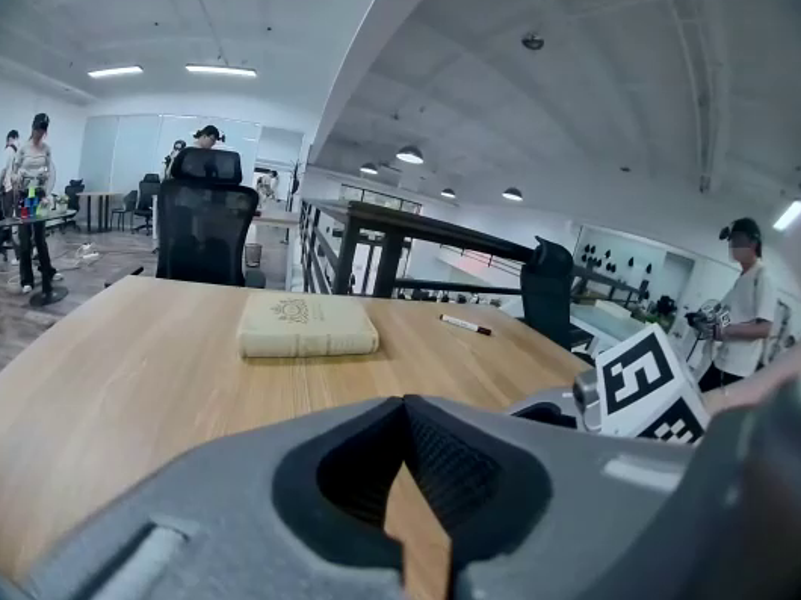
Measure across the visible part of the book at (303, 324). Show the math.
Real size ≈ 22.4 cm
Edges: (239, 324), (374, 324)
Size in pixels = 374 − 239 = 135 px
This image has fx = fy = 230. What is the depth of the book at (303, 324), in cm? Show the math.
Distance from the camera = focal length × real size / size in pixels = 230 × 22.4 / 135 = 38.2 cm
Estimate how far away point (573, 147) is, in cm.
361.3
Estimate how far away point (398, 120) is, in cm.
421.0
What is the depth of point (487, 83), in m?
2.76
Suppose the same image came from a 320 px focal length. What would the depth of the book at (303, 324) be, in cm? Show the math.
Distance from the camera = focal length × real size / size in pixels = 320 × 22.4 / 135 = 53.1 cm
